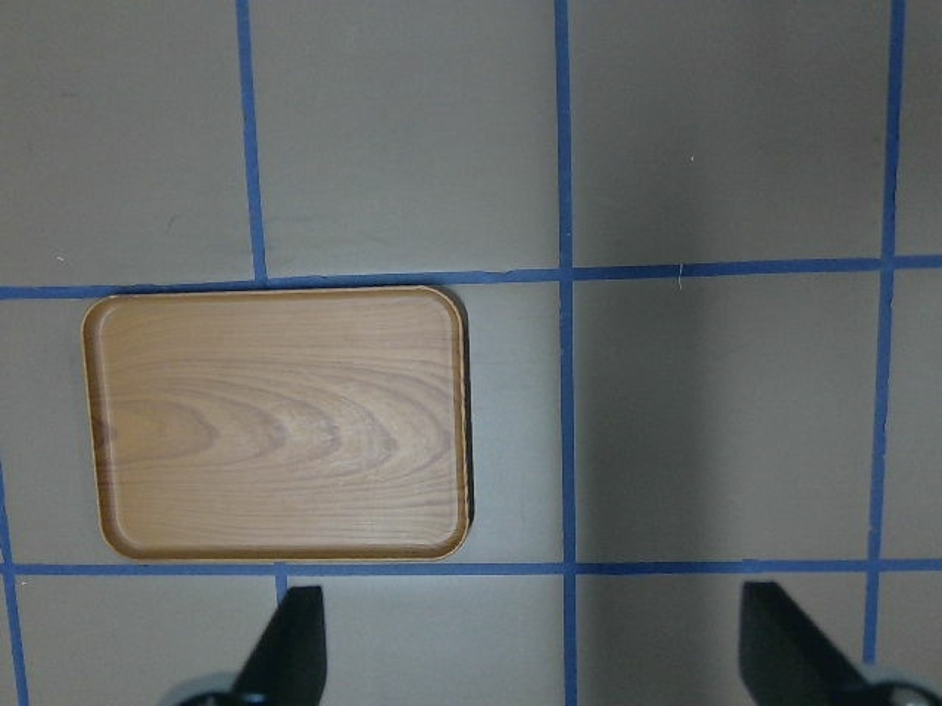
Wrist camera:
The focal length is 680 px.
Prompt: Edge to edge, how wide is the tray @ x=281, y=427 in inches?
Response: 8.8

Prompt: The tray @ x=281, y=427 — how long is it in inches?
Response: 12.4

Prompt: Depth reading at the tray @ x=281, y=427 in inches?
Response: 21.8

